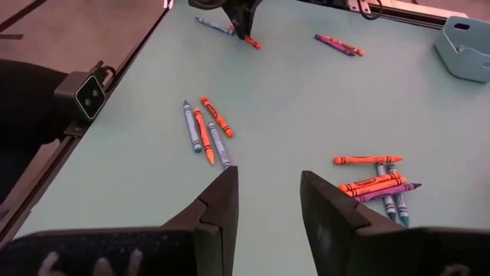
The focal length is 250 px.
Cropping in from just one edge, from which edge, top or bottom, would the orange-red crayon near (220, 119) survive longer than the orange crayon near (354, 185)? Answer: bottom
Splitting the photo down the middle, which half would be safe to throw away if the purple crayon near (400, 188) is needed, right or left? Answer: left
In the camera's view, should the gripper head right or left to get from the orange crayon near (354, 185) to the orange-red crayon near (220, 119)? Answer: left
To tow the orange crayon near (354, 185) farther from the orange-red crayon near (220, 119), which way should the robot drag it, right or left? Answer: right
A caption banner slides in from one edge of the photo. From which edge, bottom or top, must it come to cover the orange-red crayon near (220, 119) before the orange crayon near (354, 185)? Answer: top
